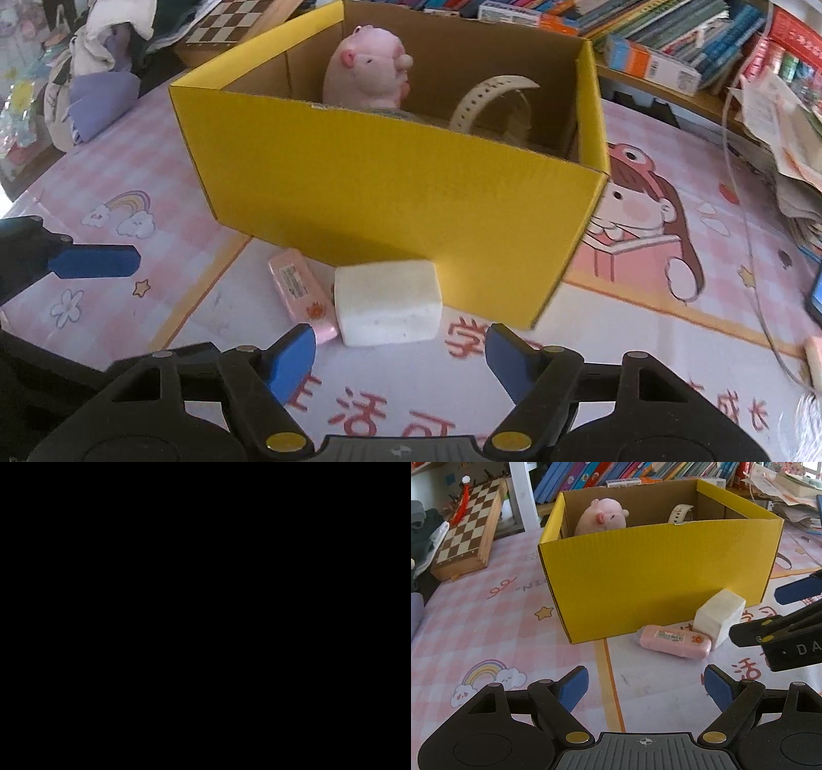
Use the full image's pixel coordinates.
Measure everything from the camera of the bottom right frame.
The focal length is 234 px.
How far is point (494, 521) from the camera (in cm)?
41.8
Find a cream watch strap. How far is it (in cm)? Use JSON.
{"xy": [679, 513], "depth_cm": 30.9}
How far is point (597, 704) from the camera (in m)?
0.19
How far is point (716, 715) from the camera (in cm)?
17.8
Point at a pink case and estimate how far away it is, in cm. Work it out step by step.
Location: (674, 641)
Edges: (641, 633), (710, 648)
Size in the image = √((710 − 641)² + (648 − 633)²) = 71 px
Physical size ≈ 6.9 cm
Distance = focal length × physical size ÷ size in the image = 234 × 6.9 ÷ 71 = 22.7 cm
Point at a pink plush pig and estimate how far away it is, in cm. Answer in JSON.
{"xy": [602, 518], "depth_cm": 28.3}
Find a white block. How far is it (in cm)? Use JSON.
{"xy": [719, 616], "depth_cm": 21.1}
